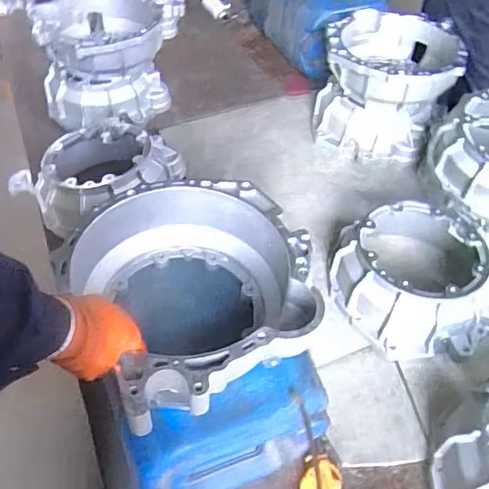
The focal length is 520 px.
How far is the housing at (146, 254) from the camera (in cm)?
73.4
